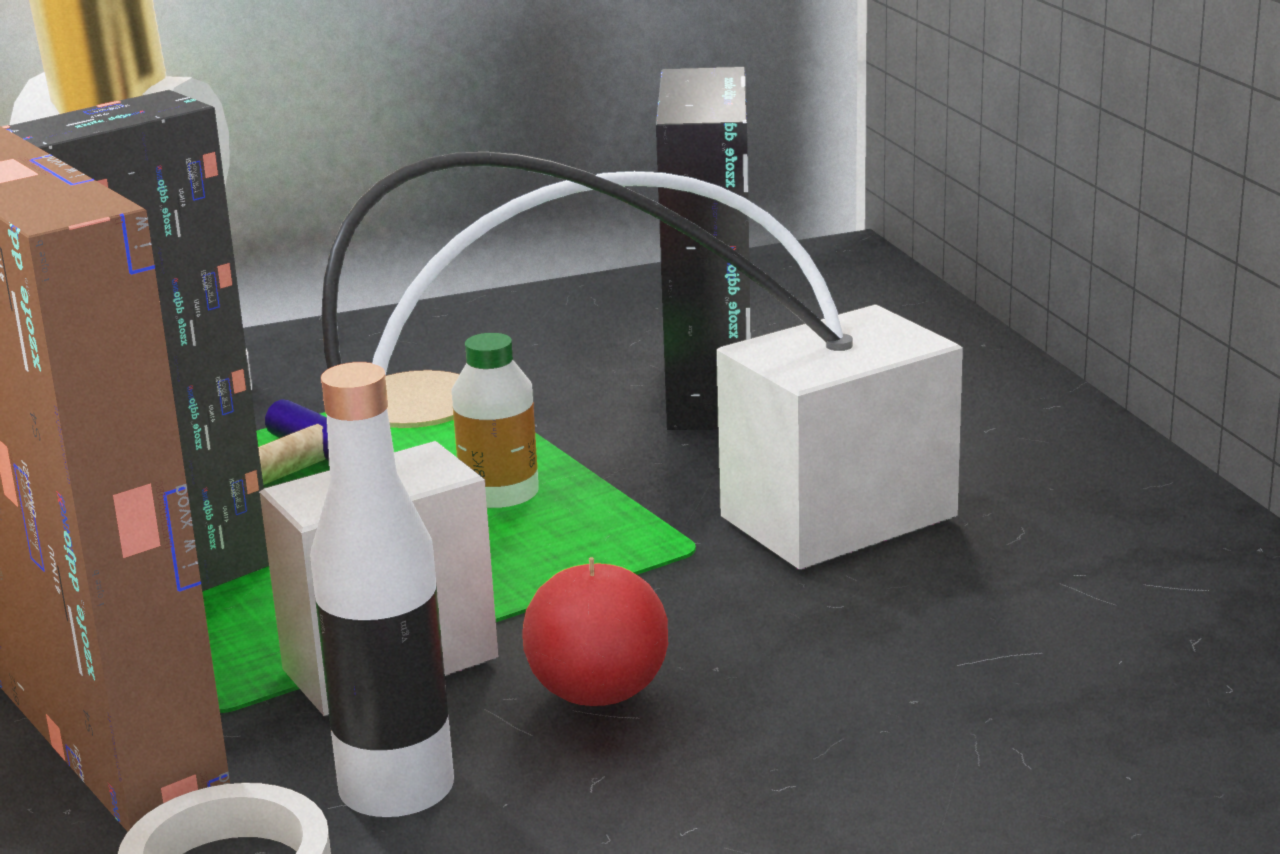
**distance camera the bottle @ 378,612
(A) 7 feet
(B) 1 foot
(C) 3 feet
(D) 2 feet**
(C) 3 feet

**Estimate the camera's range to the box @ 689,269.
(A) 2 feet
(B) 1 foot
(C) 5 feet**
(C) 5 feet

**Calculate the distance from the spot at pixel 846,250 to the bottle @ 378,612.
(A) 2 feet
(B) 3 feet**
(B) 3 feet

**i need the depth for the spot at pixel 846,250
(A) 11 feet
(B) 2 feet
(C) 3 feet
(D) 6 feet**
(D) 6 feet

**What's the depth to the spot at pixel 948,379?
(A) 4 feet
(B) 2 feet
(C) 1 foot
(D) 8 feet**
(A) 4 feet

**Give the depth of the spot at pixel 577,722 relative to the camera. Give it in feet. A rough figure will do.**
4 feet

